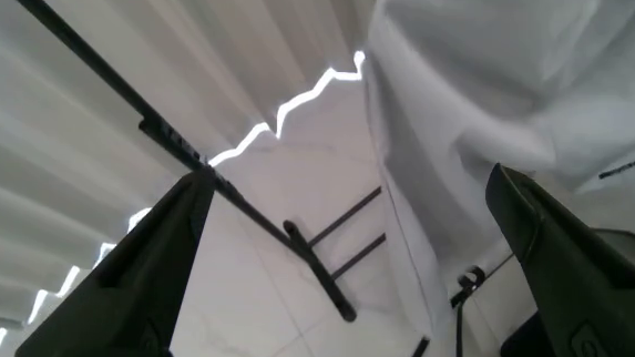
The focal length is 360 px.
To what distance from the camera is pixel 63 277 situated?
147.3 cm

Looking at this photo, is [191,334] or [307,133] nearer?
[191,334]

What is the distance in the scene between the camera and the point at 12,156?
1.13 m

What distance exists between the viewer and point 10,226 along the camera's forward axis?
1234mm

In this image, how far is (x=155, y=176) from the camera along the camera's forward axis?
143.9 cm

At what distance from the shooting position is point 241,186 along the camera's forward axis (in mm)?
1436

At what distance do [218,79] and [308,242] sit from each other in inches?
26.70

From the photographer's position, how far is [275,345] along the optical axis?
1072 millimetres

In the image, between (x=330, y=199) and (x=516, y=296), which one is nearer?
(x=516, y=296)

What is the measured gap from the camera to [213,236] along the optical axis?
1360 millimetres

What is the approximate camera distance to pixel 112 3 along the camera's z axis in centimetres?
102.1

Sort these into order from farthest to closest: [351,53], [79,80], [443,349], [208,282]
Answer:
[351,53] > [208,282] > [79,80] > [443,349]

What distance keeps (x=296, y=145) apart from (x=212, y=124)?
0.34 meters

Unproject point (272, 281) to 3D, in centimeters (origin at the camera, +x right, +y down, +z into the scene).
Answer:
(-15.0, 33.9, 118.6)

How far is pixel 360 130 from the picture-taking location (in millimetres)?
1377

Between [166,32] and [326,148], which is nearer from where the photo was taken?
[166,32]

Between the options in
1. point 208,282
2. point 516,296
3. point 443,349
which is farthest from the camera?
point 208,282

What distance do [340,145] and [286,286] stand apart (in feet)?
1.81

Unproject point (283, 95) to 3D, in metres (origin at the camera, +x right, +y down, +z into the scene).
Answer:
(-0.144, -0.346, 1.520)

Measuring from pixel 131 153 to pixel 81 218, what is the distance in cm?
33.5

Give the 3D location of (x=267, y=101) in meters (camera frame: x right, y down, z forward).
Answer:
(-0.204, -0.315, 1.482)

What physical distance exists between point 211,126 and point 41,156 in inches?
22.24

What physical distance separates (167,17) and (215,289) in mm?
898
